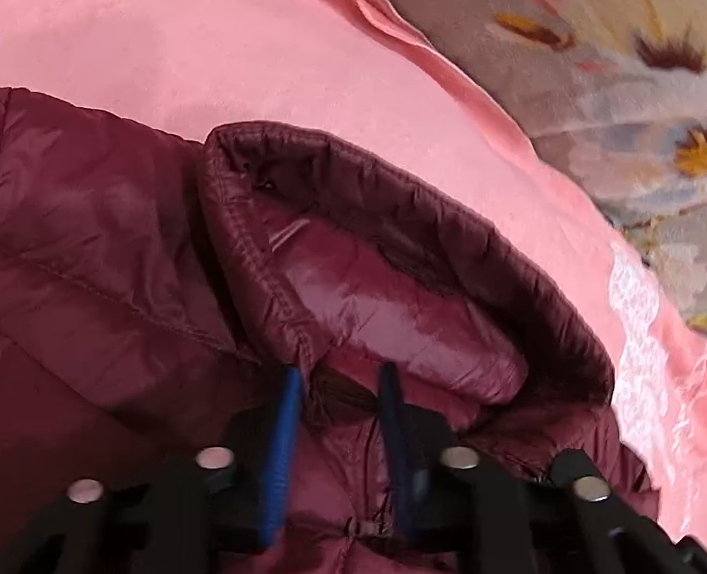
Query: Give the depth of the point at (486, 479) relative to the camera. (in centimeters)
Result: 7.3
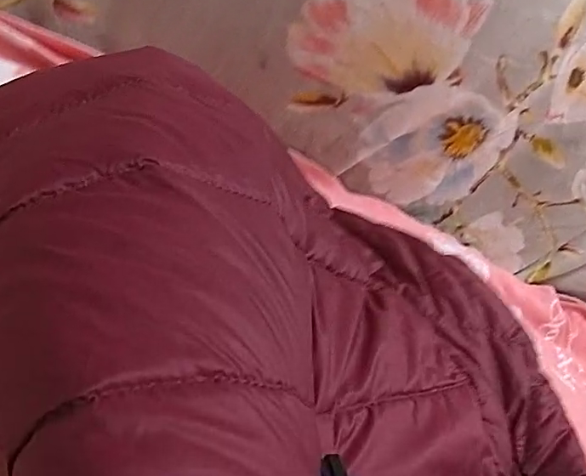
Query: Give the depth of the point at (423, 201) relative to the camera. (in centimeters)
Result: 70.1
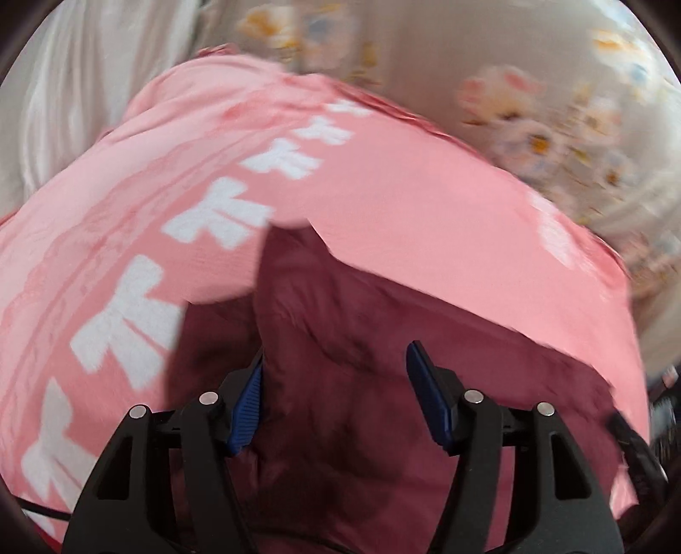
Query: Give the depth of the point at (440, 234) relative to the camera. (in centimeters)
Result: 33.3
